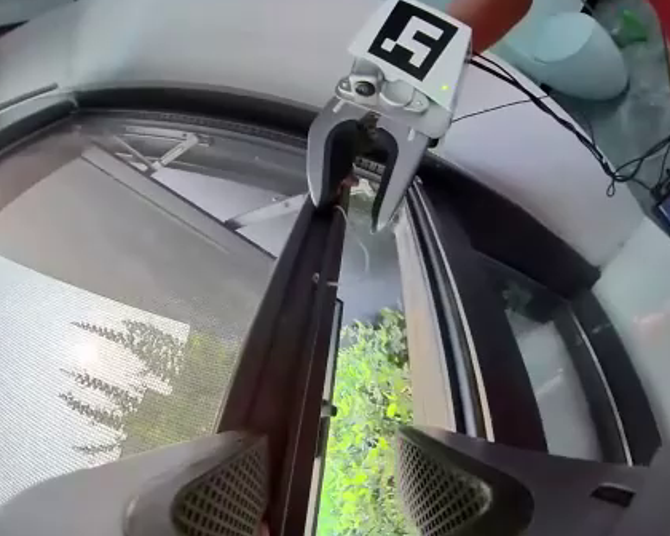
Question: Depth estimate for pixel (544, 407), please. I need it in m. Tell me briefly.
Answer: Approximately 0.501 m.

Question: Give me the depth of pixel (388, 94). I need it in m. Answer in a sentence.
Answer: That's 0.189 m.

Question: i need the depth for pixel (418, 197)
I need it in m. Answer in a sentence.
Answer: It's 0.374 m away.

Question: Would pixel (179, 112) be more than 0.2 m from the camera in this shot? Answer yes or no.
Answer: yes

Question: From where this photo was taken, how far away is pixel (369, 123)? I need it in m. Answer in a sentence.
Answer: I'd estimate 0.217 m.

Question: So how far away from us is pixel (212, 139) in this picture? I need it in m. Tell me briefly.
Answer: About 0.409 m from the camera.

